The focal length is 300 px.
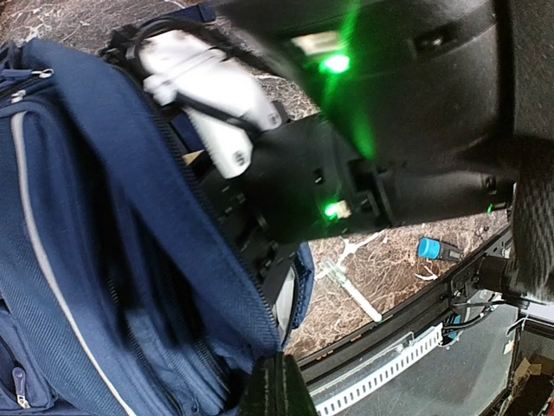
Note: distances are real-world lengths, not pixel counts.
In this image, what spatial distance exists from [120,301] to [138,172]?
0.220ft

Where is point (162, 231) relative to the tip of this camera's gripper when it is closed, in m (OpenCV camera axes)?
(-0.041, -0.046, 0.011)

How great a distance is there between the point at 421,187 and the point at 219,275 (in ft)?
0.258

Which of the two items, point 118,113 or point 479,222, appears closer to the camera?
point 118,113

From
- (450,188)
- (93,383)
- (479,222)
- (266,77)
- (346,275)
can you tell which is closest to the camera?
(450,188)

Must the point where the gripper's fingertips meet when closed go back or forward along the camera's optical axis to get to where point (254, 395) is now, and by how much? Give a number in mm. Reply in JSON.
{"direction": "back", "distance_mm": 26}

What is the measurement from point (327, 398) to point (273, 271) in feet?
1.069

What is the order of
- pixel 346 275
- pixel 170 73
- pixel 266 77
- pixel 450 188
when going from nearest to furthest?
pixel 450 188
pixel 170 73
pixel 266 77
pixel 346 275

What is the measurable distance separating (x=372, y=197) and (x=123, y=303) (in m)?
0.118

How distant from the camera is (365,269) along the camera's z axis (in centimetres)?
36.0

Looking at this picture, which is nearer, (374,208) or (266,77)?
(374,208)

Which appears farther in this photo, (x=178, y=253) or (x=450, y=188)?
(x=178, y=253)

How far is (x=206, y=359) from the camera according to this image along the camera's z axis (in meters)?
0.132

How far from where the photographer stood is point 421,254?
383 millimetres

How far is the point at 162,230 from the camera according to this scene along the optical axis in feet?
0.338

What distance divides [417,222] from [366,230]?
0.066ft

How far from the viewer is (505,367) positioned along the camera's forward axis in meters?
0.553

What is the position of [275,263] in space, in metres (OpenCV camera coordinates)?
(0.003, 0.025, 0.137)

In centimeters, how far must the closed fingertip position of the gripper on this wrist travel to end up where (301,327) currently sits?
25.8

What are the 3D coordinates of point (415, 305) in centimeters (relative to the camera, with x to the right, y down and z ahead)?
(21.9, 14.5, 39.5)

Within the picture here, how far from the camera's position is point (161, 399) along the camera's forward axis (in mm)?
136

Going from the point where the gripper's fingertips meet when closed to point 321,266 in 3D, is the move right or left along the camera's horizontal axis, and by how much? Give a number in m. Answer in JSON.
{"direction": "right", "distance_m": 0.058}

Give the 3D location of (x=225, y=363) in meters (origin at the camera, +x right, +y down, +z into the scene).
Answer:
(-0.023, 0.081, 0.141)

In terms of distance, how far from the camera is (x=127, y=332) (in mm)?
125

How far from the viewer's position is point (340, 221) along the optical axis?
10.8 cm

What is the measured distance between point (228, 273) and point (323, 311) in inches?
10.41

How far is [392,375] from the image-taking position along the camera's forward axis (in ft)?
1.274
